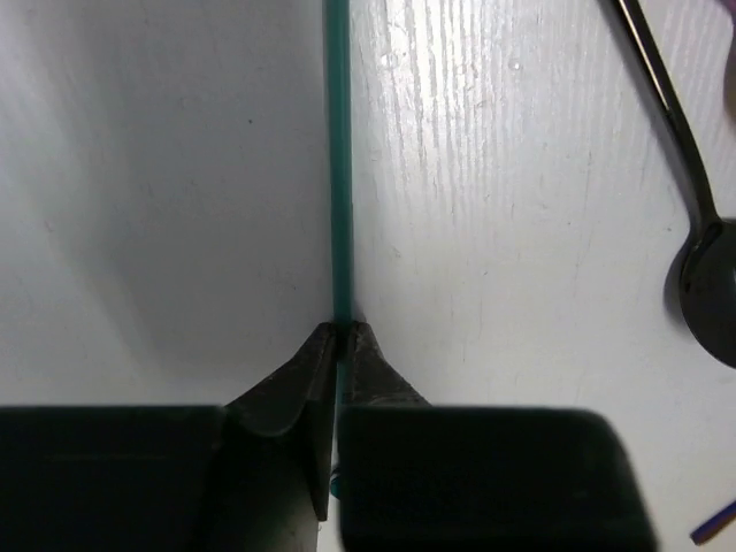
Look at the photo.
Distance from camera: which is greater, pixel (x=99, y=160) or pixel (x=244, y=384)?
Pixel (x=244, y=384), I'd say.
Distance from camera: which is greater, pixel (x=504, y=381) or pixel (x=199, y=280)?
Pixel (x=504, y=381), I'd say.
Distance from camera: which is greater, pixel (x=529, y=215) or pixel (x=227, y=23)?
Pixel (x=529, y=215), I'd say.
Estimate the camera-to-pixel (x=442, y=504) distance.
2.9 cm, roughly.
